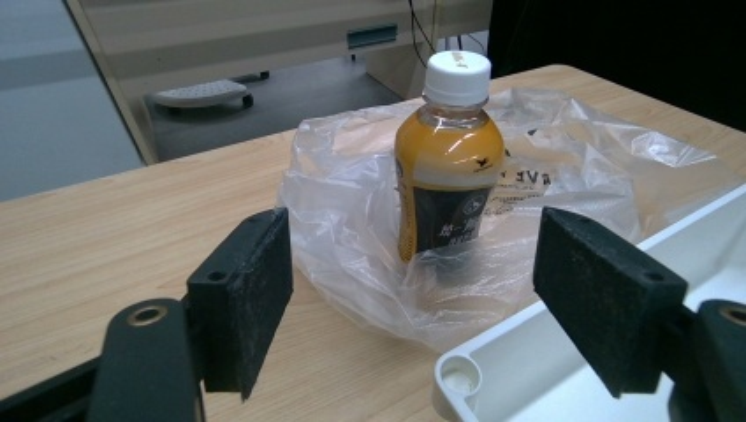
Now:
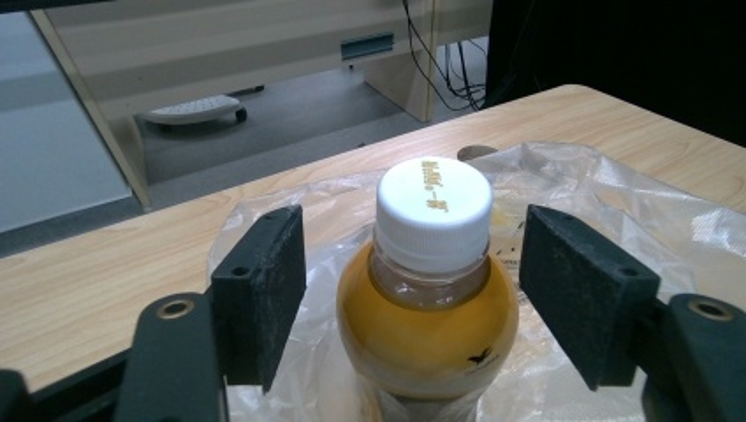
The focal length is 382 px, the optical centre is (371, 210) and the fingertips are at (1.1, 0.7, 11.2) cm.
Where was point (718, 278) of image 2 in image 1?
[651, 182]
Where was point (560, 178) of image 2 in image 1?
[540, 114]
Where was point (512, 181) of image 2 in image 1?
[505, 116]
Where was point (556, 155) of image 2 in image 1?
[538, 97]
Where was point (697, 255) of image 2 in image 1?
[637, 167]
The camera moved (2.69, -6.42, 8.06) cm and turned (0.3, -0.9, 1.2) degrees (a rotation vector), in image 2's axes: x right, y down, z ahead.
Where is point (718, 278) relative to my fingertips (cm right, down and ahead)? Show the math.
Match in image 1: (651, 182)
Lens distortion: small
Without the rotation = (651, 182) rotated by (-0.3, 0.9, -1.2) degrees = (660, 178)
Disparity in y = 178 - 278 = -100 px
Pixels from centre = 178 - 210 = -32 px
Depth = (focal length · move down - pixels from centre · move ahead) / disparity = (382 · (-6.42) - (-32) · 8.06) / (-100) = (-2452.44 - (-257.92)) / (-100) = -2194.52 / (-100) = 21.9 cm
Right of the camera ≈ 20.1 cm
Down from the camera ≈ 4.0 cm
From the fingertips = (right, down, depth) - fingertips = (20.1, 4.0, 21.9) - (1.1, 0.7, 11.2) = (19.0, 3.3, 10.7) cm
If I closed now, would that point be between the fingertips? no
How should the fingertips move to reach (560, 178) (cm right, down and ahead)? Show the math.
Match in image 1: (540, 114)
Lens distortion: small
Without the rotation = (540, 114) rotated by (-0.3, 0.9, -1.2) degrees = (545, 112)
Disparity in y = 112 - 178 = -66 px
Pixels from centre = 112 - 210 = -98 px
Depth = (focal length · move down - pixels from centre · move ahead) / disparity = (382 · (-6.42) - (-98) · 8.06) / (-66) = (-2452.44 - (-789.88)) / (-66) = -1662.56 / (-66) = 25.2 cm
Right of the camera = (x - centre x) · depth / focal length = (560 - 371) · 25.2 / 382 = 12.5 cm
Down from the camera = (y - centre y) · depth / focal length = (178 - 210) · 25.2 / 382 = -2.1 cm
From the fingertips = (right, down, depth) - fingertips = (12.5, -2.1, 25.2) - (1.1, 0.7, 11.2) = (11.4, -2.8, 14.0) cm
If I closed now, would that point be between the fingertips? no
